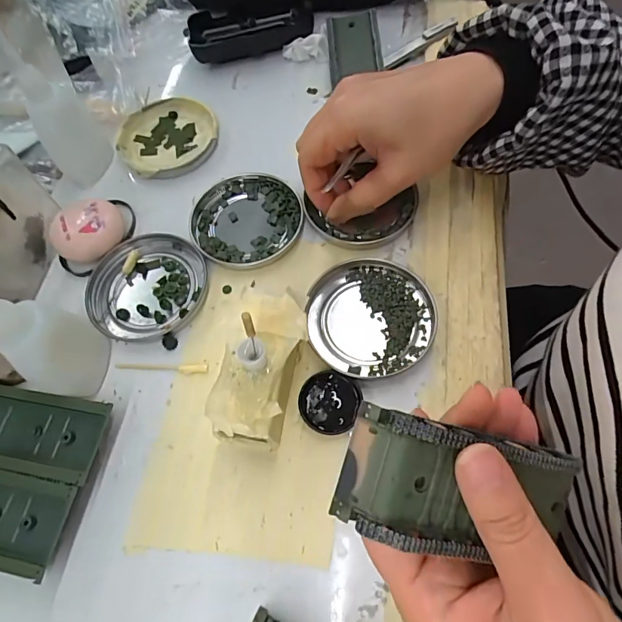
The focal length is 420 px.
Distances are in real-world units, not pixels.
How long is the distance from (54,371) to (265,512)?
14.6cm

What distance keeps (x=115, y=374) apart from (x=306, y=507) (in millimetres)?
141

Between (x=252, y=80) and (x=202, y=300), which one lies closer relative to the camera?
(x=202, y=300)

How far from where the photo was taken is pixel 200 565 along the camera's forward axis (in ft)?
0.707

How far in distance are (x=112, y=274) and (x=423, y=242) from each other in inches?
8.45

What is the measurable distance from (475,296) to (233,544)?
20.0 cm

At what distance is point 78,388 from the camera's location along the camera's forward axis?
0.252 m

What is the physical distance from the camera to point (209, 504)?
22.8 centimetres

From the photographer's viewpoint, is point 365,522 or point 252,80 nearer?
point 365,522

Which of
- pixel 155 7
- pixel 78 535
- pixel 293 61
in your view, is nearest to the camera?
pixel 78 535

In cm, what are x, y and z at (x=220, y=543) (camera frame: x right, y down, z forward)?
(-4.7, 12.0, 21.9)

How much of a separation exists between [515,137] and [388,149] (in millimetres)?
72

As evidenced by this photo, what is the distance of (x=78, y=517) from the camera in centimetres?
23.1

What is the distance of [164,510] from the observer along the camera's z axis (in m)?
0.229

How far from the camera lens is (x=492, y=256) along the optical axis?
0.279 meters

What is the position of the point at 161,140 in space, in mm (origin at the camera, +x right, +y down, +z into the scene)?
(-123, -141, 350)

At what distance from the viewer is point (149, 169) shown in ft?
1.084

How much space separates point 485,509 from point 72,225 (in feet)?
1.006

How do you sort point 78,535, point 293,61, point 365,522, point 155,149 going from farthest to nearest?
point 293,61, point 155,149, point 78,535, point 365,522

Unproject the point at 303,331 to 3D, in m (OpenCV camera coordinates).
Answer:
(-0.004, 0.011, 0.229)

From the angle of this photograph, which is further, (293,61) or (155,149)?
(293,61)

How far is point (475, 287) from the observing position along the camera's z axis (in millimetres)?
271

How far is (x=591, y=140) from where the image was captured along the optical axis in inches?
10.67
